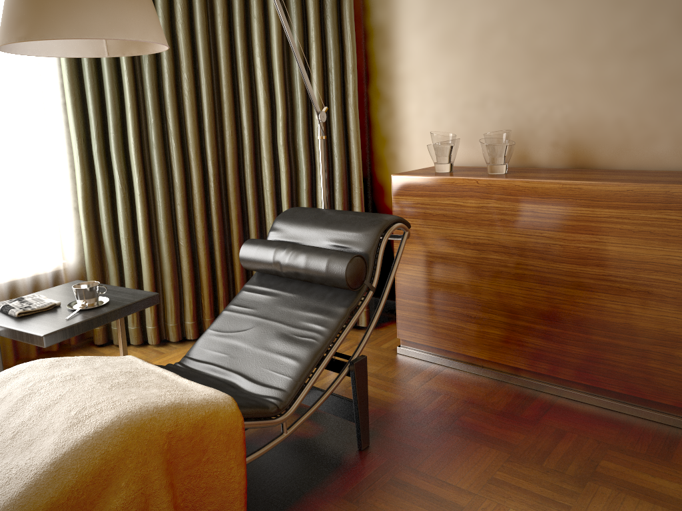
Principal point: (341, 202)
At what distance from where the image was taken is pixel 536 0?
2.67m

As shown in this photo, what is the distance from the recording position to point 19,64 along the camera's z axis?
2.85 meters

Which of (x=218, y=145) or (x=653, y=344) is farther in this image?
(x=218, y=145)

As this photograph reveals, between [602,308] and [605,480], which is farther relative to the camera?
[602,308]

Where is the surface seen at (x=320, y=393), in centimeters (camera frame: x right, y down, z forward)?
(-8, 72, 221)

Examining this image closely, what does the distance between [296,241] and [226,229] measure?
101cm

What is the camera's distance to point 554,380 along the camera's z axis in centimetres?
244

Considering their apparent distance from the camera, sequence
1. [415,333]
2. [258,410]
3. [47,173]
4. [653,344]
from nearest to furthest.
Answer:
[258,410]
[653,344]
[415,333]
[47,173]

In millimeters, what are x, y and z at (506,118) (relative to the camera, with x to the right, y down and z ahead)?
(798, -408, 2837)

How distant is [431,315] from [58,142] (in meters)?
2.08

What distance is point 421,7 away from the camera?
9.96 ft

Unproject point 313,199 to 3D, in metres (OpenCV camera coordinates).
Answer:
(-0.15, -0.01, 3.24)

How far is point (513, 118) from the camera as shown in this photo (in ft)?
9.23

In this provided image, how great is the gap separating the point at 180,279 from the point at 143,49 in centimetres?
164

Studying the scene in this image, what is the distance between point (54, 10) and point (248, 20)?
1.73 m

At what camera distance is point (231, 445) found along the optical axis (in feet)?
5.27

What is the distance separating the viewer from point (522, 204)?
94.1 inches

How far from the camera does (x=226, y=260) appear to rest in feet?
10.8

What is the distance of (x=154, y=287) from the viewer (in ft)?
10.2

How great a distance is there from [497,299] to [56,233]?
224 cm

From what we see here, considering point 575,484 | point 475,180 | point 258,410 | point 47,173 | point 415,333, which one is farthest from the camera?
point 47,173

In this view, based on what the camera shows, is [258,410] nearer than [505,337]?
Yes

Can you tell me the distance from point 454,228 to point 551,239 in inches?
16.8
